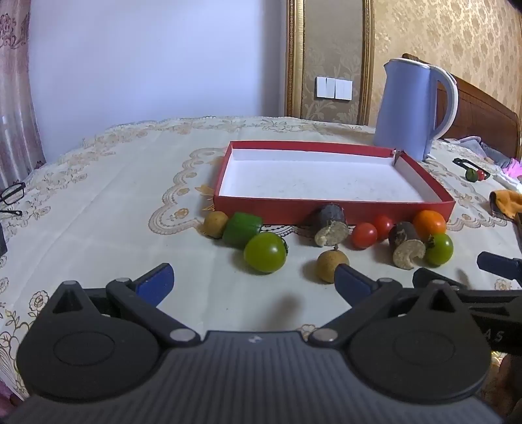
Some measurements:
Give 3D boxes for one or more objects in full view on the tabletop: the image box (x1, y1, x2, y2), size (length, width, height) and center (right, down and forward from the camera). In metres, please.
1. green tomato: [244, 232, 287, 273]; [0.033, 0.022, 0.028]; [0.004, 0.038, 0.200] m

